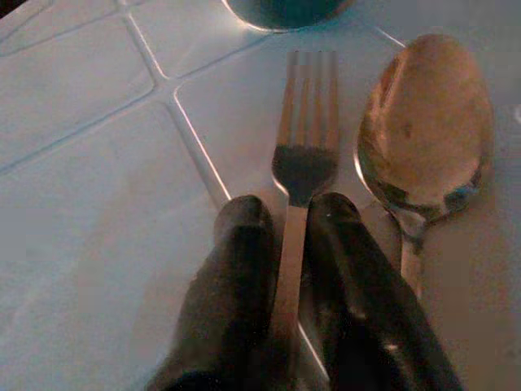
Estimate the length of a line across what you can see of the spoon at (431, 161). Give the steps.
Physical size ~ 3.9 cm
Endpoints: (361, 119), (477, 189)
Apparent size = sqrt((477 - 361)**2 + (189 - 119)**2) = 135 px
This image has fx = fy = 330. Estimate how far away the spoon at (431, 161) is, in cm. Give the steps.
Distance from the camera = focal length * physical size / apparent size = 330 * 3.9 / 135 = 9.5 cm
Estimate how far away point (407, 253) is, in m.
0.088
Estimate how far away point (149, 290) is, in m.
0.094
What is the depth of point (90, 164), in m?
0.124
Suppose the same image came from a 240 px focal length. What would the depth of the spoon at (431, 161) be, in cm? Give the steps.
Distance from the camera = focal length * physical size / apparent size = 240 * 3.9 / 135 = 6.9 cm
